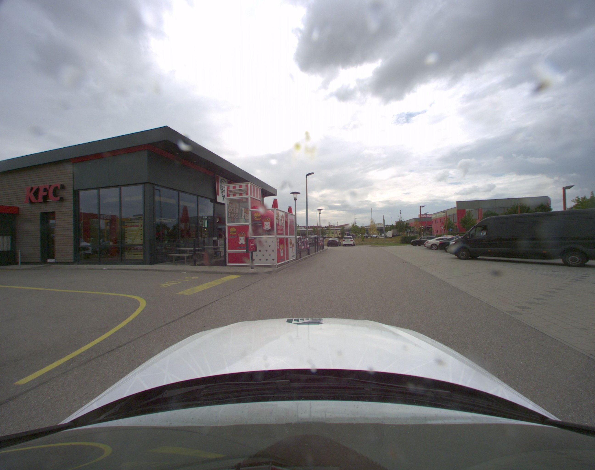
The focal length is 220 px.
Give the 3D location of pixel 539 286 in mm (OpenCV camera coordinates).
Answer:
(6884, 1502, 6434)

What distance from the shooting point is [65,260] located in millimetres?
12407

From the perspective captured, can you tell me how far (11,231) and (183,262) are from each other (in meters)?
10.8

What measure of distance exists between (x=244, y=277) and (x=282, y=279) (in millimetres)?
1427

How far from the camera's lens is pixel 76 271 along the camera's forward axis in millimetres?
10110

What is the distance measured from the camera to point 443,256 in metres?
15.9

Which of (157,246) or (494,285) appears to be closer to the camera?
(494,285)

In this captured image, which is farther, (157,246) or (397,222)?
(397,222)

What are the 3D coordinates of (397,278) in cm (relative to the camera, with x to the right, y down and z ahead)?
(338, 155, 782)

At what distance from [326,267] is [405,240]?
35.6 metres

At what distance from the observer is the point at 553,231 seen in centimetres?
1074

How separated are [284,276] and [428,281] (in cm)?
487

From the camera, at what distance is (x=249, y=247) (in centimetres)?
900

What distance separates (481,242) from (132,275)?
1772 cm

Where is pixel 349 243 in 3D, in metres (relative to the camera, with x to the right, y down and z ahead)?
(7.72, 1.57, 35.87)

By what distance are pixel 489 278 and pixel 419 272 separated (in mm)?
2162

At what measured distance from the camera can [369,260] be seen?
13.6 m

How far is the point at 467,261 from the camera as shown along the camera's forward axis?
12.5m

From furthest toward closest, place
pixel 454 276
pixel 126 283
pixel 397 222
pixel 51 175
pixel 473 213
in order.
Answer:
1. pixel 473 213
2. pixel 397 222
3. pixel 51 175
4. pixel 454 276
5. pixel 126 283

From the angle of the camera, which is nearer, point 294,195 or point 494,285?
point 494,285

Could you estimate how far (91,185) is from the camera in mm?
12008

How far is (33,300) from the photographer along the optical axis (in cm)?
544

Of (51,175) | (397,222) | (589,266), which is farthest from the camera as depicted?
(397,222)
